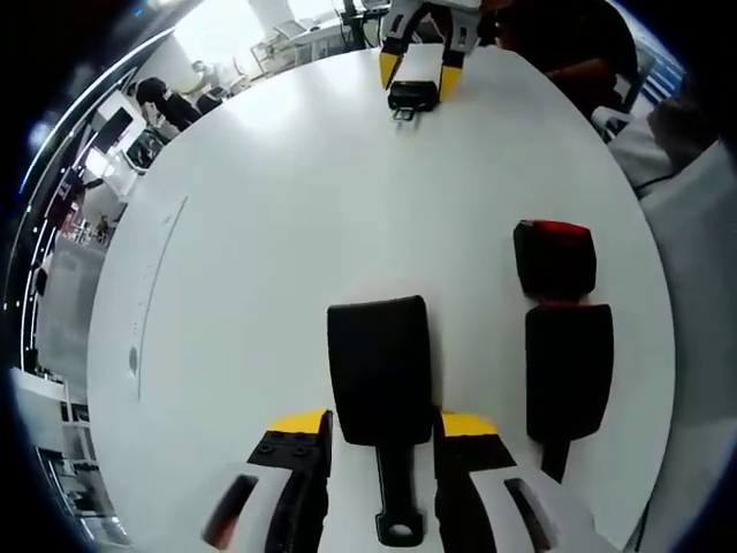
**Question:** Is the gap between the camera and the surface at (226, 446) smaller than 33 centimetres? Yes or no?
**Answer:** Yes

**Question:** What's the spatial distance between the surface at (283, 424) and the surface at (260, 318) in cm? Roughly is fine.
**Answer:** 10

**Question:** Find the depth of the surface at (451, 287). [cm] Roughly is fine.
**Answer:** 14

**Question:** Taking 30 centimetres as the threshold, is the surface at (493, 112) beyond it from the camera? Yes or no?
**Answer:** No

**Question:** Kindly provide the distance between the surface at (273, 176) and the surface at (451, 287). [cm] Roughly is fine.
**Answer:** 21

